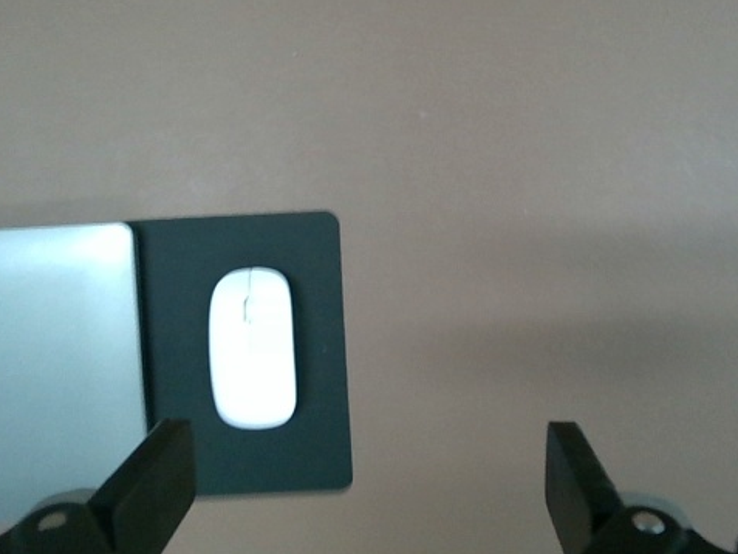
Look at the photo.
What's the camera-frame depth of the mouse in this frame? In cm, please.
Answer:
42.3 centimeters
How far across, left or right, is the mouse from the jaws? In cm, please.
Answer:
left: 9.9 centimeters
